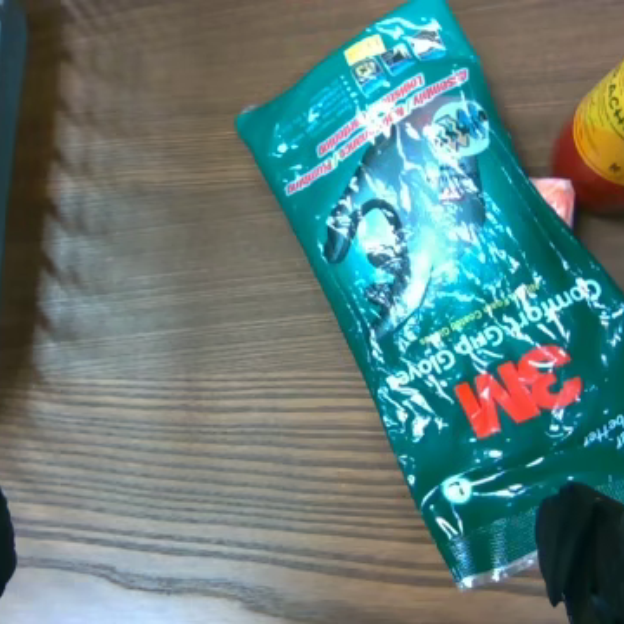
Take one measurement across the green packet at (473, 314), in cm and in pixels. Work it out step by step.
Actual size ~ 12.6 cm
Endpoints: (367, 384), (579, 246)
Apparent size = sqrt((579 - 367)**2 + (384 - 246)**2) = 253 px
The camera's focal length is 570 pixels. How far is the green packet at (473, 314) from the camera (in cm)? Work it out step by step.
Depth = focal length * actual size / apparent size = 570 * 12.6 / 253 = 28.4 cm
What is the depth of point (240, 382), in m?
0.336
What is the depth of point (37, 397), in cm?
35.2
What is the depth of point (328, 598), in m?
0.311
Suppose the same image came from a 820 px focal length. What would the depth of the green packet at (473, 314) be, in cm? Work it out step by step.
Depth = focal length * actual size / apparent size = 820 * 12.6 / 253 = 40.8 cm
